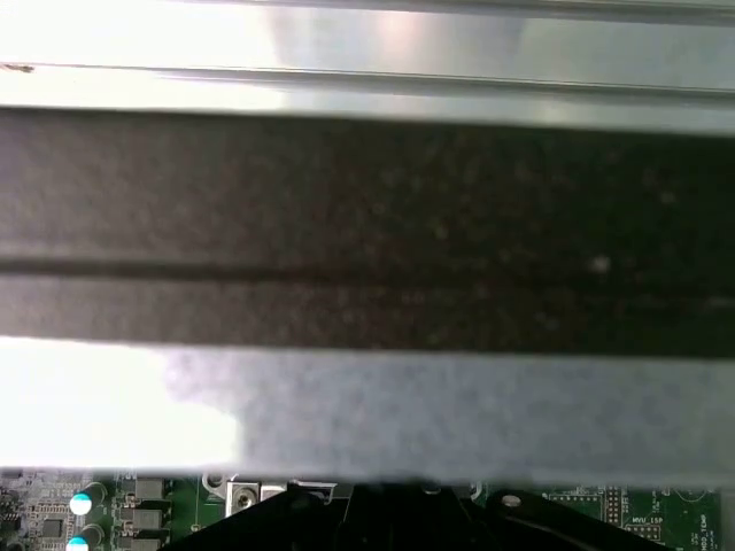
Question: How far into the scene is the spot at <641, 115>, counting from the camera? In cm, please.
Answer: 21.1

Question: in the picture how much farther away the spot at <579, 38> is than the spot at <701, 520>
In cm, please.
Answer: 3.6

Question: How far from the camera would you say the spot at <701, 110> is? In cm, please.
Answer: 21.0

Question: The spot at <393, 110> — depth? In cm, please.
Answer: 20.9

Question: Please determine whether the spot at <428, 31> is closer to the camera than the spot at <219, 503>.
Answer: no

